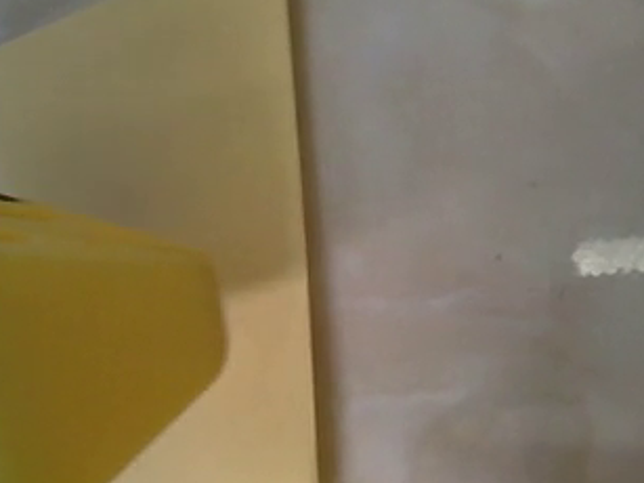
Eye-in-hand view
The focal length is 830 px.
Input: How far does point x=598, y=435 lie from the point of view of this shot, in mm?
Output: Its depth is about 95 mm.
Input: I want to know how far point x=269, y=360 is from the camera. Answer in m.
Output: Somewhere near 0.13 m.
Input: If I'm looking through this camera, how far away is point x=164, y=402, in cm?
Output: 9 cm, roughly.
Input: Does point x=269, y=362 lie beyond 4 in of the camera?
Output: yep
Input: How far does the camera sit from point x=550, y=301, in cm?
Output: It's about 10 cm away.
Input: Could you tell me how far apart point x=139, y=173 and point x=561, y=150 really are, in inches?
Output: The distance is about 3 in.
